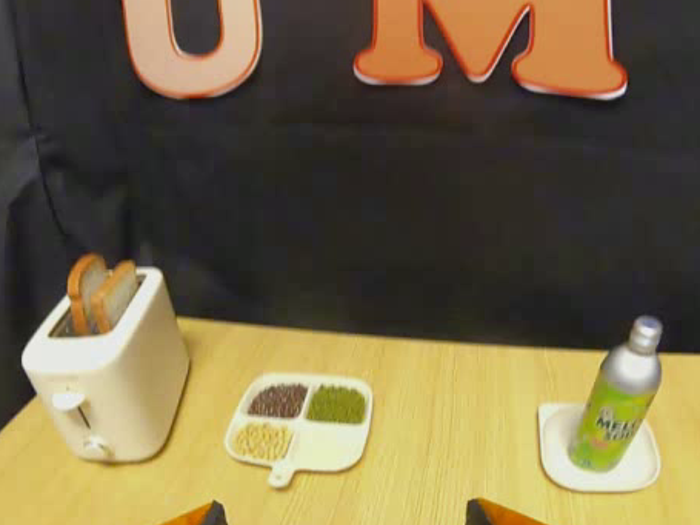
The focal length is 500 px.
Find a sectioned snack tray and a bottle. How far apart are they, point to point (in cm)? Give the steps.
Sectioned snack tray: at (299, 422), depth ≈ 55.2 cm
Bottle: at (616, 399), depth ≈ 39.8 cm
Gap in the image plane ≈ 29.9 cm
Depth gap = 55.2 - 39.8 = 15.4 cm
Distance = √(gap in the image plane² + depth gap²) = √(29.9² + 15.4²) = 33.6 cm
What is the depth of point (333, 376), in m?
0.658
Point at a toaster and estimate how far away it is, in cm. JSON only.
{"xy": [105, 376], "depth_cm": 44.2}
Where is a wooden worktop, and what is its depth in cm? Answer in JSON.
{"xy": [445, 422], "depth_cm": 56.0}
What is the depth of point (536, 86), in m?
0.544
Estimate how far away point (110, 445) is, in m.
0.483
